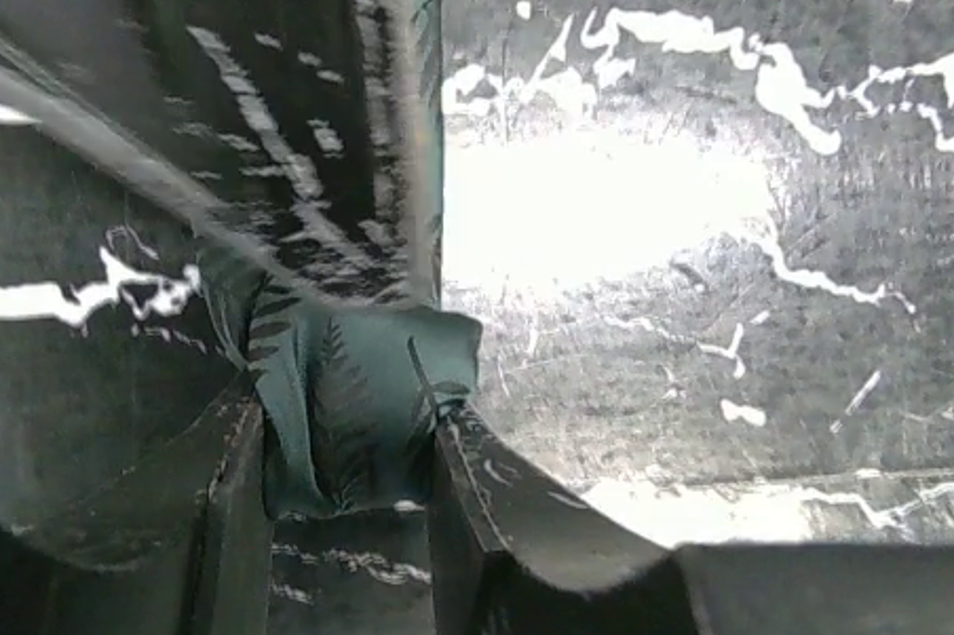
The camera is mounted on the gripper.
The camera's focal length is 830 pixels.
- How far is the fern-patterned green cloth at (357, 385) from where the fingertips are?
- 0.013 meters
